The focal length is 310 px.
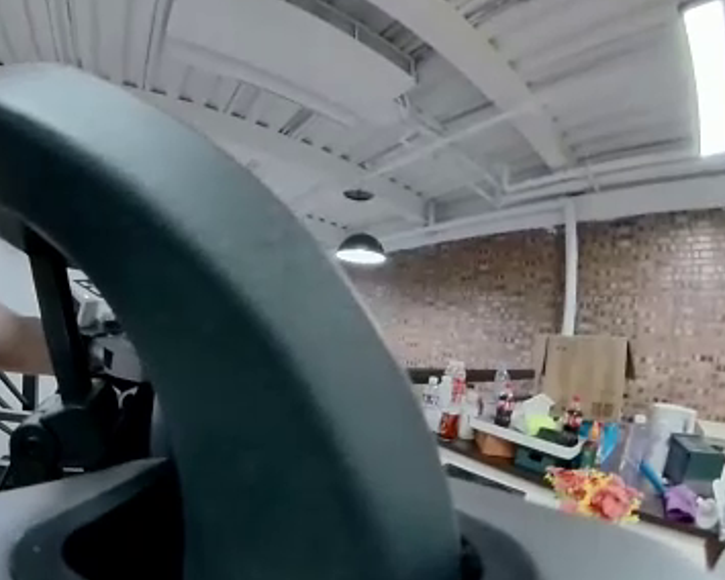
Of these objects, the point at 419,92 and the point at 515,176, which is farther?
the point at 515,176

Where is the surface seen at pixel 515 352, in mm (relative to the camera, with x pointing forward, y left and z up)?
(3255, -1649, -628)

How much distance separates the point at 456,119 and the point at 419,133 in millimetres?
370

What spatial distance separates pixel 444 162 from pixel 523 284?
4.960 feet

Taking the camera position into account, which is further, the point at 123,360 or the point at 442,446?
the point at 442,446

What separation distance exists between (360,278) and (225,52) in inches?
157.77

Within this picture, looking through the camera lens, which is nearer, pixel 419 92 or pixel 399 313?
pixel 419 92

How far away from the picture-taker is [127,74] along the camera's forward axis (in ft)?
5.797

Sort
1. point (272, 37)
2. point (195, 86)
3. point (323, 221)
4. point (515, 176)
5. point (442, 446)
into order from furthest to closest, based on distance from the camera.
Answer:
point (323, 221)
point (515, 176)
point (195, 86)
point (272, 37)
point (442, 446)

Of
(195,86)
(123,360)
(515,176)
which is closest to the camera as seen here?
(123,360)

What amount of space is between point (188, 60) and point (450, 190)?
3319 millimetres

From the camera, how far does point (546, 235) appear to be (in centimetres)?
319.3

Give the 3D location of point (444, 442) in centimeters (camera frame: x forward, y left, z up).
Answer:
(118.5, -35.1, -59.8)

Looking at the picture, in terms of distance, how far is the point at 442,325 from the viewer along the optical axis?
13.105 feet

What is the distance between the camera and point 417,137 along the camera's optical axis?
291.6cm

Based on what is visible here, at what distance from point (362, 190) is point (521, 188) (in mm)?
1542

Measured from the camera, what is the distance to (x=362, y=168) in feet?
11.599

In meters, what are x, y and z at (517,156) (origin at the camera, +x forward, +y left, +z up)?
(2.990, -1.586, 1.316)

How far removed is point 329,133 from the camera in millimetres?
2913

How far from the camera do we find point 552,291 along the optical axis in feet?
10.052

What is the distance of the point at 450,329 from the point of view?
12.788 ft

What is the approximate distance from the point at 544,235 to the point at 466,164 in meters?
1.096

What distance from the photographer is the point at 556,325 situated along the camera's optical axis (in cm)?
297.5
